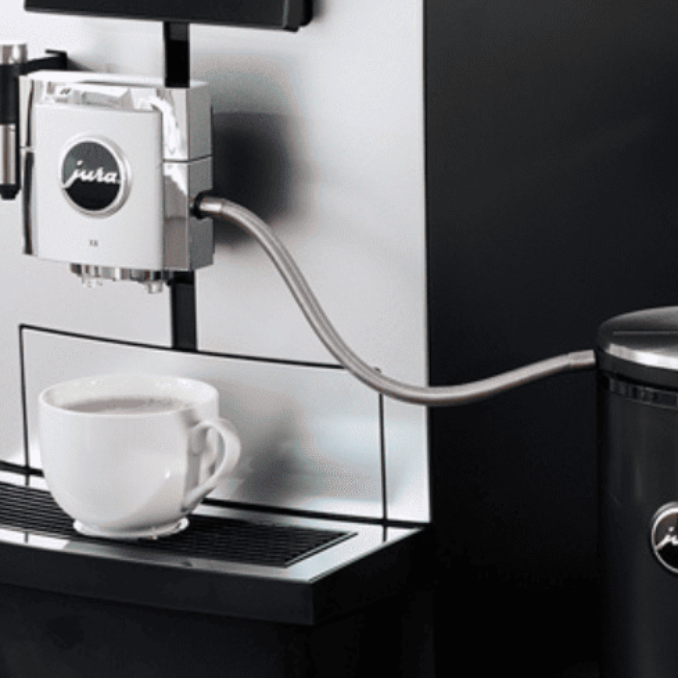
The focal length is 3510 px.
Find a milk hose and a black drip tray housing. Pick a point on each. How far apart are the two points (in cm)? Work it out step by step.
Milk hose: pixel (351, 358), depth ≈ 184.6 cm
Black drip tray housing: pixel (176, 621), depth ≈ 188.2 cm
Difference in the image plane ≈ 16.9 cm
Depth difference = 188.2 − 184.6 = 3.6 cm
Distance = √(difference in the image plane² + depth difference²) = √(16.9² + 3.6²) = 17.3 cm
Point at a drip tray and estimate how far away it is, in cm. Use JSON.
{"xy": [151, 570], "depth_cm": 185.7}
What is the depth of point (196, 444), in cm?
187.4
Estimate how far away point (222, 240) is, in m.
1.93
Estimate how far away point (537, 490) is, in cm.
199.5
